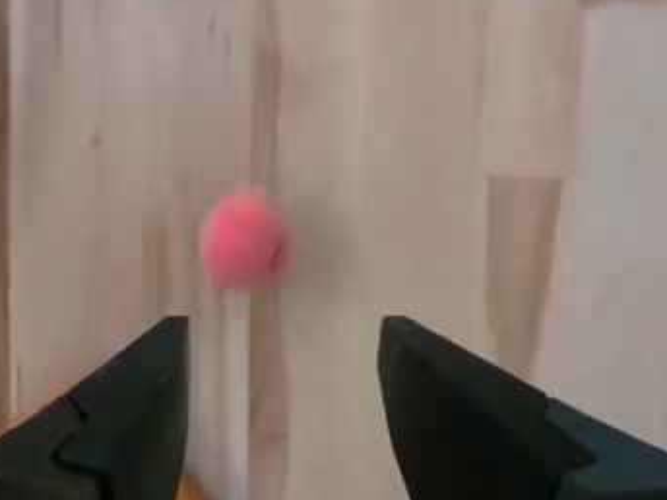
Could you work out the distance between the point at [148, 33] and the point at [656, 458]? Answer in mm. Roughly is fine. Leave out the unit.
210
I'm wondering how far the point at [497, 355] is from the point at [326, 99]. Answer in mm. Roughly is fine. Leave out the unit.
122
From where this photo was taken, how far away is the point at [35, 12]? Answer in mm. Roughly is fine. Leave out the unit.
212
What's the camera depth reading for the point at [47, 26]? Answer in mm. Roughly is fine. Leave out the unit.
213
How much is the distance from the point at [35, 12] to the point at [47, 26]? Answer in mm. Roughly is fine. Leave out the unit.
6
